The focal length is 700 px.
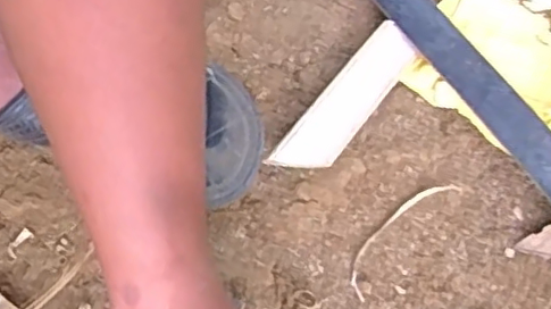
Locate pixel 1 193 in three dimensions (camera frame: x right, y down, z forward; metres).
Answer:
(-0.182, 0.026, 0.449)

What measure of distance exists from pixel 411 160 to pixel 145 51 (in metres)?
0.253

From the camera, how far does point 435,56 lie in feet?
1.579

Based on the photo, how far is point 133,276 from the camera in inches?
11.14

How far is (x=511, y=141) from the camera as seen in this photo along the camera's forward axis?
1.498ft

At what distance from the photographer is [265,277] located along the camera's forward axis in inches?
17.10

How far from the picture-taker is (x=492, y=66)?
0.480 metres

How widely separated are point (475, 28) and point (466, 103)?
6.4cm

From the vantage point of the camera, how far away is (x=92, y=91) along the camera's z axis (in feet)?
0.836

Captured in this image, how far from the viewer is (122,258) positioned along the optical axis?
0.281 m

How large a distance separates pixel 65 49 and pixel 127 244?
8.3 cm

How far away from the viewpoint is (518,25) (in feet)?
1.682

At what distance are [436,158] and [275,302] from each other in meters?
0.141

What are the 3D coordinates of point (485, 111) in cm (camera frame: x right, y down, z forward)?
(13.3, -2.8, 46.3)

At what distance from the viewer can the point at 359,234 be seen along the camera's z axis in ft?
1.480

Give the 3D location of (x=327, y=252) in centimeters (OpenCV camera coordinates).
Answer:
(3.1, 6.1, 44.6)
